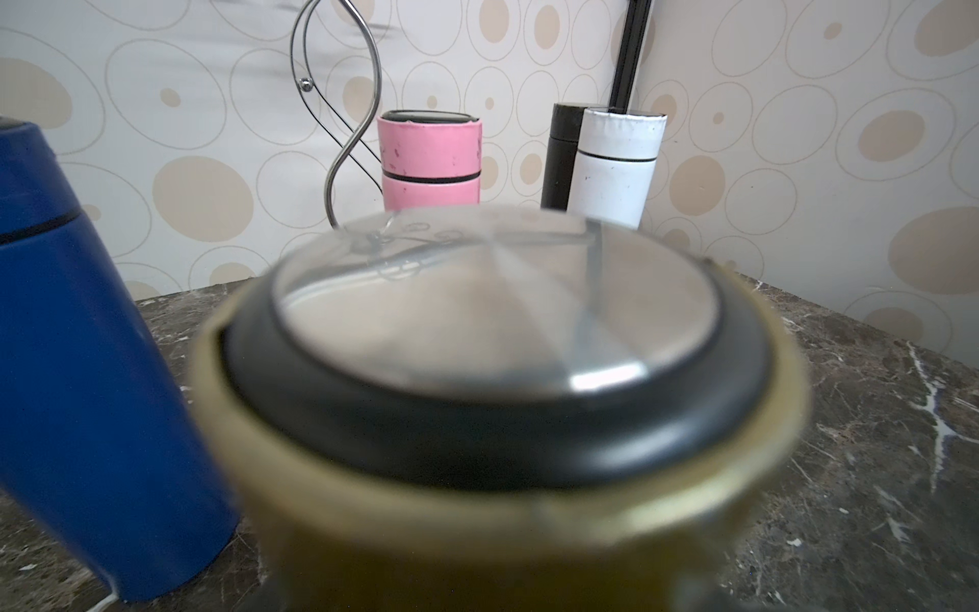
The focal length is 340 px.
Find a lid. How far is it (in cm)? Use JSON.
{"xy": [617, 136], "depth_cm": 25.5}
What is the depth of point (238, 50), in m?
0.410
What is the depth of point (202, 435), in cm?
18.9
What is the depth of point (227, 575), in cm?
19.9
